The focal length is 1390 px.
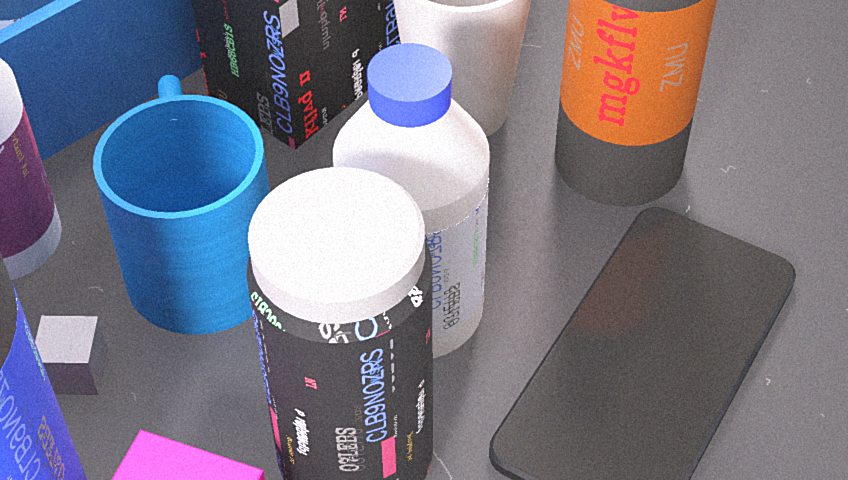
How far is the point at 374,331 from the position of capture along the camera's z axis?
1.443 ft

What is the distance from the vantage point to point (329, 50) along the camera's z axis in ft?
2.083

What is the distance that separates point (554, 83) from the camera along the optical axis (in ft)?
2.241

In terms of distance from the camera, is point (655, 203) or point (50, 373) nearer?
point (50, 373)

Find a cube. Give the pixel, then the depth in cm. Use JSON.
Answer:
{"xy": [72, 353], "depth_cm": 55.4}

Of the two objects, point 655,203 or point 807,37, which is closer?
point 655,203

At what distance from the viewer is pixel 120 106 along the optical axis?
667 millimetres

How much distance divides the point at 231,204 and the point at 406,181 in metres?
0.077

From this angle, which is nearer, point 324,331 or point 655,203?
point 324,331

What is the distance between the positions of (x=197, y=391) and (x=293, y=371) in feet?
0.405

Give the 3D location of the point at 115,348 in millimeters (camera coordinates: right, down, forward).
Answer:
(-129, 45, 583)

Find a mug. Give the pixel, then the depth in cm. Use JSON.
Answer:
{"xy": [180, 174], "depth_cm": 60.3}

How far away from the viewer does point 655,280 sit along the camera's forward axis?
1.948 ft

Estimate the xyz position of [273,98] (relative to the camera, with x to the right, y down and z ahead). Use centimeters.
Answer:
(-6.9, -6.5, 63.8)

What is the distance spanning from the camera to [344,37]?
63.9 centimetres

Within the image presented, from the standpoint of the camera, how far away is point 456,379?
57.2cm

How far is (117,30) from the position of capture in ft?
2.090

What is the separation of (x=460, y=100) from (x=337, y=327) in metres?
0.218

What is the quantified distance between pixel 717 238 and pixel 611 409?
0.103 meters
